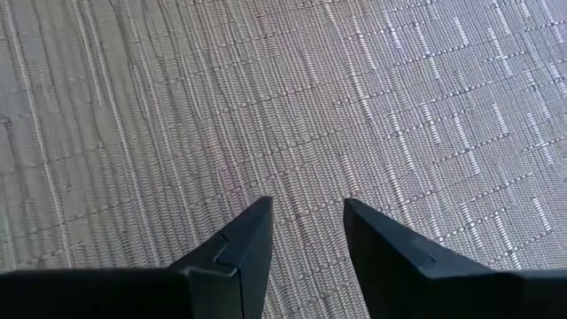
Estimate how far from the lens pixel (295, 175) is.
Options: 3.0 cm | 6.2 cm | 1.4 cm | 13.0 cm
13.0 cm

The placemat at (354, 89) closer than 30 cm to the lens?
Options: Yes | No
Yes

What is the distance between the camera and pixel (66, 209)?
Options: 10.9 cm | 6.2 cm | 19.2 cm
10.9 cm

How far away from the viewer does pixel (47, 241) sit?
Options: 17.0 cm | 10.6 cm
10.6 cm

